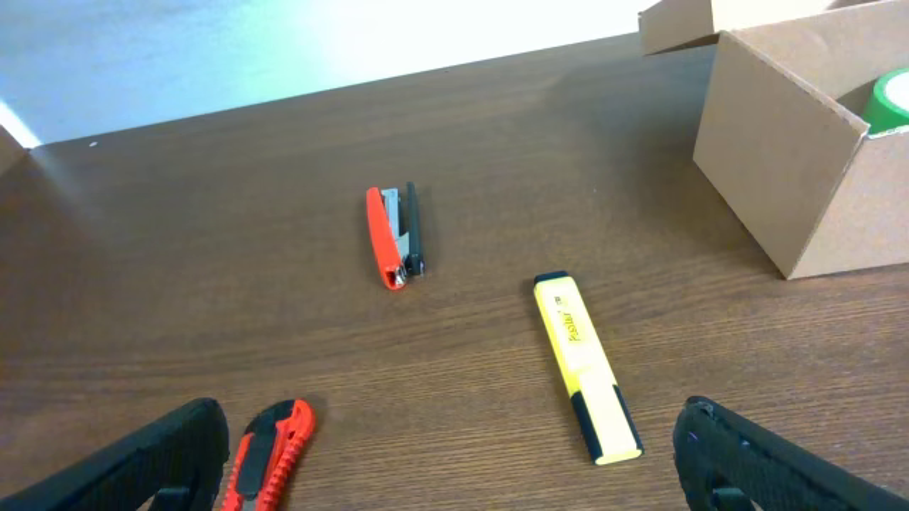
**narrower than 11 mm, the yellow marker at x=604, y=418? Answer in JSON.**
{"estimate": false}

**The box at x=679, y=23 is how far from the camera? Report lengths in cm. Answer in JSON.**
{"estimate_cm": 34.9}

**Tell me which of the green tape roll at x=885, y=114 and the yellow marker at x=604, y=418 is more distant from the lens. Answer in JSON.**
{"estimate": "green tape roll"}

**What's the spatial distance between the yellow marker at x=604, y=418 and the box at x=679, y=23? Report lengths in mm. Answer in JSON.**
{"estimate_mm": 304}

